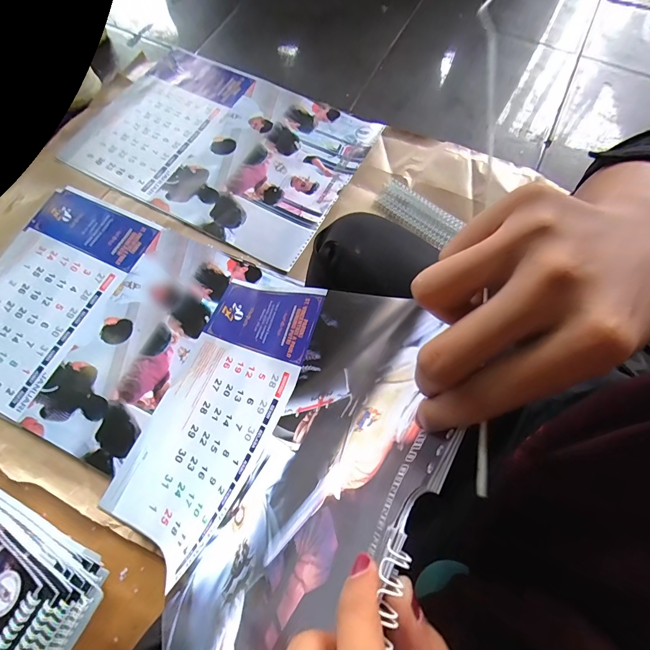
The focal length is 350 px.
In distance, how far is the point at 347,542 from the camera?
186 millimetres

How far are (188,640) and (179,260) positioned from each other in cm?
51.4

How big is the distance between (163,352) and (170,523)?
0.797ft

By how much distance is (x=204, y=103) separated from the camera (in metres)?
0.745

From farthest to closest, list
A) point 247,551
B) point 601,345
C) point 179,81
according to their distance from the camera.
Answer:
point 179,81 > point 247,551 > point 601,345

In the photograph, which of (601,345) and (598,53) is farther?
(598,53)

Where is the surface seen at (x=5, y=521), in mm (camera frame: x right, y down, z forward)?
(-394, 242, 432)

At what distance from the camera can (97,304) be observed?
0.585 meters

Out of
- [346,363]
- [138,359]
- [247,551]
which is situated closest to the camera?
[247,551]

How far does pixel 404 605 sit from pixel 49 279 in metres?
0.717

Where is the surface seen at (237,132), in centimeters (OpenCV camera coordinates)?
(-17.8, -39.0, 70.7)

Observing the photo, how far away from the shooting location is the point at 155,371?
21.43 inches

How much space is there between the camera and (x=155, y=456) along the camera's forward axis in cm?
50.0

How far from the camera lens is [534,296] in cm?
11.7

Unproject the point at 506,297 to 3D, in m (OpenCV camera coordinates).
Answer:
(0.063, -0.009, 0.121)

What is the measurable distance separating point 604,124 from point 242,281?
816 millimetres

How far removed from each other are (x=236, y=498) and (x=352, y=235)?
1.119ft

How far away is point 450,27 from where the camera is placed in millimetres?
920

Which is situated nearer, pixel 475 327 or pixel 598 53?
pixel 475 327

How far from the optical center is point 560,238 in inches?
4.79

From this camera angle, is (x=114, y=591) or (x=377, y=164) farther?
(x=377, y=164)

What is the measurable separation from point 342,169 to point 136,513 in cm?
66.1

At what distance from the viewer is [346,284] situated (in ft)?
1.421
